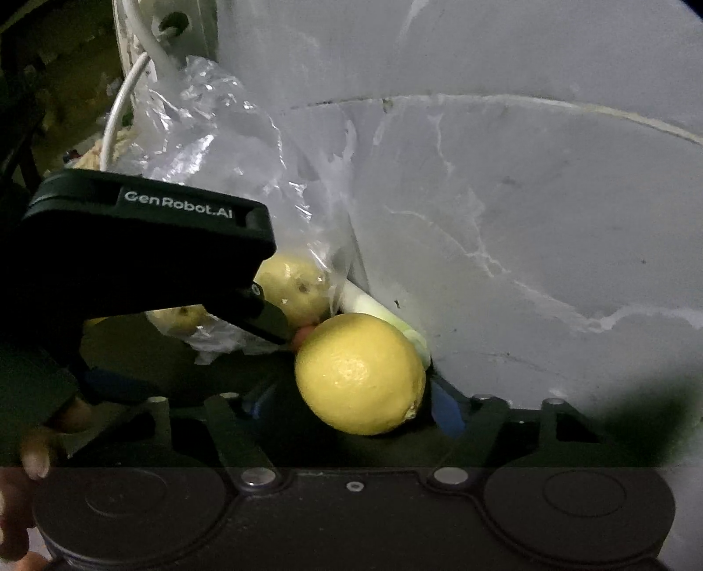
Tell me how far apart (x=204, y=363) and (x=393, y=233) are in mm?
161

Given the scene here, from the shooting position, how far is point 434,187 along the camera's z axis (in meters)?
0.119

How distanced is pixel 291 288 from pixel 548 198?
0.154m

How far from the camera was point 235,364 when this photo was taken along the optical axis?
0.699 ft

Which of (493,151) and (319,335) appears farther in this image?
(319,335)

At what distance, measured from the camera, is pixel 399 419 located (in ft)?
0.453

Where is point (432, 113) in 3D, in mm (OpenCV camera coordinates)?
(26, -66, 99)

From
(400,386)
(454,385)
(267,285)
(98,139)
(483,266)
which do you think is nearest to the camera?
(483,266)

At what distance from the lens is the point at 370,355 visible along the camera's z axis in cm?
13.6

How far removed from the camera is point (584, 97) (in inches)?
1.98

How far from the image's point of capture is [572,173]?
2.56 inches

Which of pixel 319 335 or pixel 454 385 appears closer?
pixel 319 335

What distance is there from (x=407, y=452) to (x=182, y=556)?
13.0 centimetres

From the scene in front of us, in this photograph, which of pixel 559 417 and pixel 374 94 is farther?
pixel 374 94

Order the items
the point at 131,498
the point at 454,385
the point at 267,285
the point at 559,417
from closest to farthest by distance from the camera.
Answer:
the point at 131,498 → the point at 559,417 → the point at 454,385 → the point at 267,285

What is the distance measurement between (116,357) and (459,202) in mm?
303

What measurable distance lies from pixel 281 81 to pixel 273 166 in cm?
7.6

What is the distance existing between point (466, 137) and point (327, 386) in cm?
10.9

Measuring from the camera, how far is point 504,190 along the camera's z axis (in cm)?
8.9

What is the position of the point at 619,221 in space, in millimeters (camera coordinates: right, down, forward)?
(63, -20, 58)

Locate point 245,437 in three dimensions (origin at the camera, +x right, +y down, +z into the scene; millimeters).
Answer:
(-26, 32, 71)

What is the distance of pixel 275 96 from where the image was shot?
0.214 metres

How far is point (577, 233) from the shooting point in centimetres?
7.2
